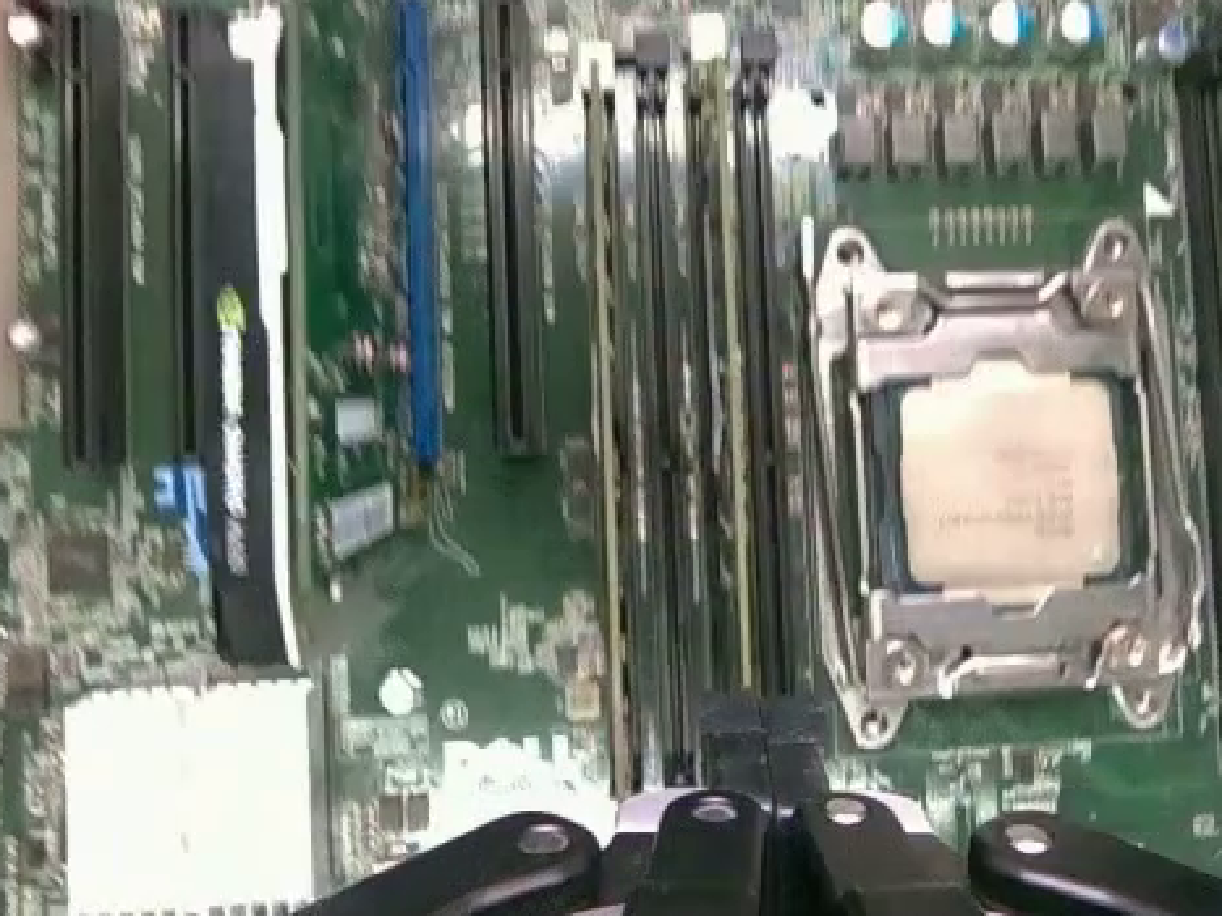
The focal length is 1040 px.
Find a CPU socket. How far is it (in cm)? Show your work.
Pixel: (998, 475)
Opposite edges: (814, 487), (1180, 462)
Size in pixels = sqrt((1180 - 814)**2 + (487 - 462)**2) = 367 px
True size ~ 7.5 cm
Distance from the camera = focal length * true size / size in pixels = 1040 * 7.5 / 367 = 21.3 cm
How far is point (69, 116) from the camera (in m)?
0.200
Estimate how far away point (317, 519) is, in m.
0.139
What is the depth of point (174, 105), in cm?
20.4
